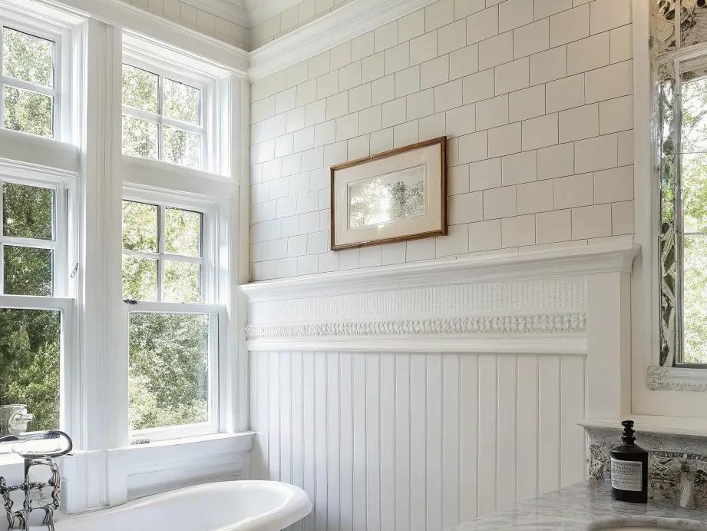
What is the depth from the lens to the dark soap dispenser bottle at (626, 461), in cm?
183.5
